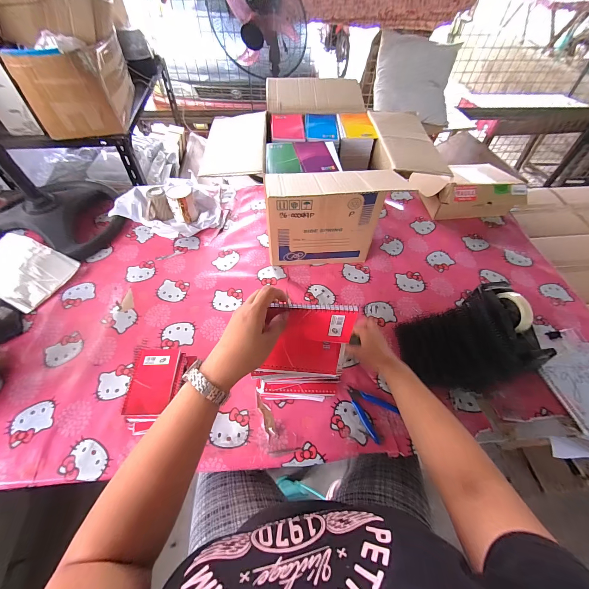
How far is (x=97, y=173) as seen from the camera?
1.141 m

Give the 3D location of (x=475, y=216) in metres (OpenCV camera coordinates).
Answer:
(0.579, -0.251, 0.881)

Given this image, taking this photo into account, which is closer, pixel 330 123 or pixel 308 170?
pixel 308 170

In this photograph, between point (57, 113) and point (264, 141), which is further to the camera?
point (57, 113)

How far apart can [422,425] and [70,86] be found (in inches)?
46.96

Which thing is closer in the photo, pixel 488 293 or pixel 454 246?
pixel 488 293

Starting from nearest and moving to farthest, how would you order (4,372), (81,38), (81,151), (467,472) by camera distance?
(467,472), (4,372), (81,38), (81,151)

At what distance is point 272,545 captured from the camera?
26.4 cm

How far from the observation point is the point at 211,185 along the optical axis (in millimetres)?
1008

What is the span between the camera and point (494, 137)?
1.885 meters

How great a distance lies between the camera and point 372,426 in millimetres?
556

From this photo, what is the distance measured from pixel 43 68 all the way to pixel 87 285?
0.585 meters

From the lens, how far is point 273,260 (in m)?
0.794

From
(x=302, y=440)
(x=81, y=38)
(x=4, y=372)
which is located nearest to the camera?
(x=302, y=440)

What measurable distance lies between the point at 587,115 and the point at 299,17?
1.824 m

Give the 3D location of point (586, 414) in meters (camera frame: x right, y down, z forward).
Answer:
(0.604, 0.249, 0.571)

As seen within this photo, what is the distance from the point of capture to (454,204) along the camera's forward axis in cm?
87.5

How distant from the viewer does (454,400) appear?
59.6cm

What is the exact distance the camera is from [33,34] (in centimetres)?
76.1

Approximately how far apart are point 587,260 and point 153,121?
2132 mm

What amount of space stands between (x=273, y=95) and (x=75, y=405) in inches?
34.87

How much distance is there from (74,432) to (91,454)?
0.201 ft

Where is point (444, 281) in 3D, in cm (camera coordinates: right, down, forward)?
(42.7, -3.7, 78.4)
